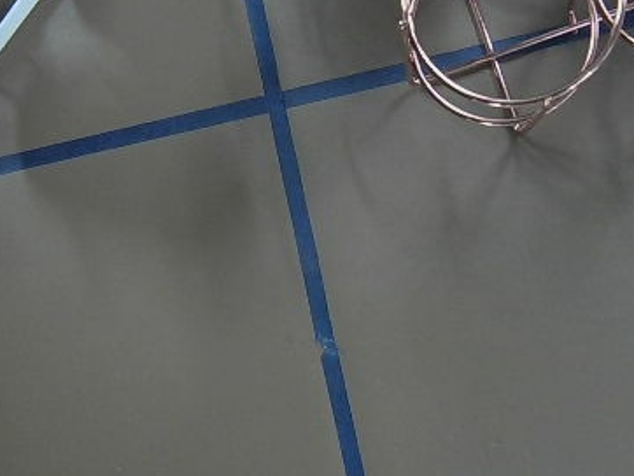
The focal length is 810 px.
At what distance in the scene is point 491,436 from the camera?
1.399 ft

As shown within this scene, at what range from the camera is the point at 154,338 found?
1.488ft

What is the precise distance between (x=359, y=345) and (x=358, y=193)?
0.268 feet

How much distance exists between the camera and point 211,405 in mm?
449

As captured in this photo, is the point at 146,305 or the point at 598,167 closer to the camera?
the point at 598,167

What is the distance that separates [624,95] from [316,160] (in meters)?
0.165

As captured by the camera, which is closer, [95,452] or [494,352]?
[494,352]

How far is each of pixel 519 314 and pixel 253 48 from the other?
0.202 meters

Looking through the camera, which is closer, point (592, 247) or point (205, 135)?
point (592, 247)

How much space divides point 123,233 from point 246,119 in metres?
0.092

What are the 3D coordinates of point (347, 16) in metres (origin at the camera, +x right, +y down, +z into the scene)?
(0.017, -0.119, 0.437)

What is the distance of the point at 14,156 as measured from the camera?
46.5 centimetres

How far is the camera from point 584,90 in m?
0.419

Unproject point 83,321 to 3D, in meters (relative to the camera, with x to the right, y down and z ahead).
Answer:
(-0.129, 0.046, 0.459)

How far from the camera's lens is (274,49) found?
0.443m

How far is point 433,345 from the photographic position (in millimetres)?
431

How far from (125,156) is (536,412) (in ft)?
0.858

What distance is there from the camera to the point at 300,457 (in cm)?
44.2

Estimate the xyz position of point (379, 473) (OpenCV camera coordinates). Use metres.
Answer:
(0.033, 0.126, 0.435)

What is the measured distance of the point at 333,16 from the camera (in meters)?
0.438

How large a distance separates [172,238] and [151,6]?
0.128 meters
